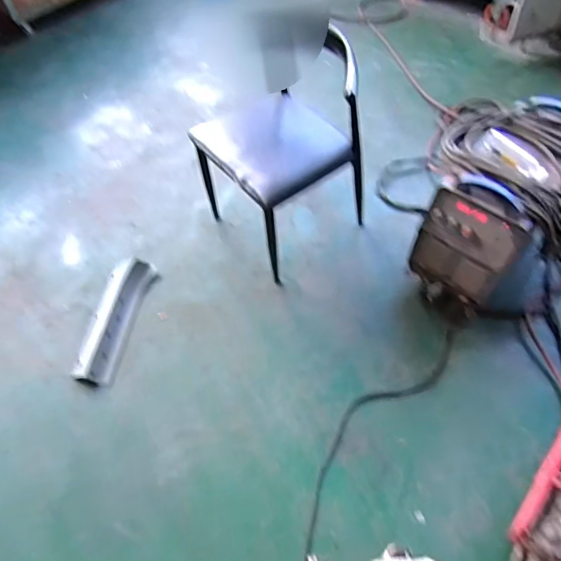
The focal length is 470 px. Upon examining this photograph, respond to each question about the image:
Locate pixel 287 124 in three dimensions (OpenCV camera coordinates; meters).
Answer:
(0.026, -0.561, 1.682)

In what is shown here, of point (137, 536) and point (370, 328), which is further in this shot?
point (370, 328)

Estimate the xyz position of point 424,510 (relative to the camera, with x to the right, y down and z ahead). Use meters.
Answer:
(0.411, 0.656, 1.337)

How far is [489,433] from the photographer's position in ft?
4.767

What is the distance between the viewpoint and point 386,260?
177.9 cm

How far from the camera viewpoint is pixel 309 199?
1.965m

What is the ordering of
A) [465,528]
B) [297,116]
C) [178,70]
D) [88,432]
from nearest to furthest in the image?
[465,528], [88,432], [297,116], [178,70]

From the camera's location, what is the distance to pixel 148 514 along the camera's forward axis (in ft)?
4.499

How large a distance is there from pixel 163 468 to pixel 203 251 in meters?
0.837

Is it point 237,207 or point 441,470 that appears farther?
point 237,207

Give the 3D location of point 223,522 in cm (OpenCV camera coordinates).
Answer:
(-16.4, 70.0, 135.4)

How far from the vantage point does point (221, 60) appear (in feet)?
8.702

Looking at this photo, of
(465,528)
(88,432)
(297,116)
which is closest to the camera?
(465,528)

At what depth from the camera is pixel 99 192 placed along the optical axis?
2.152m

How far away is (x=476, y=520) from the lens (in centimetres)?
132.8

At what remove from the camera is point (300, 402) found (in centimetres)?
151.3

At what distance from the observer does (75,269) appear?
74.78 inches

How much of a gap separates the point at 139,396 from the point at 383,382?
0.817 meters

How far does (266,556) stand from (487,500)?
0.652 metres

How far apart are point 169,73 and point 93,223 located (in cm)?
108.1

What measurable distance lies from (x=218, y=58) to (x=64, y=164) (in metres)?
1.057

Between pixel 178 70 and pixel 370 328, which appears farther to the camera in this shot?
pixel 178 70

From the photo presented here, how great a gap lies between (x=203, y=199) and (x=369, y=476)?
1284mm
